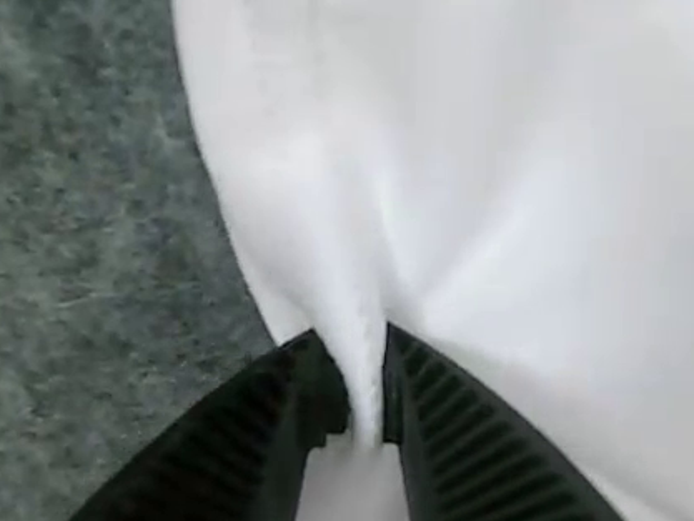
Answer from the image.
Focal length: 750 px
[INFO] depth of point (536,130): 10.1 cm.
[INFO] point (115,187) camera range: 10.7 cm.
[INFO] point (222,273) depth (from camera): 11.4 cm.
[INFO] estimated depth of point (486,460): 9.7 cm.
[INFO] direct distance point (62,372)–point (115,187): 3.3 cm.
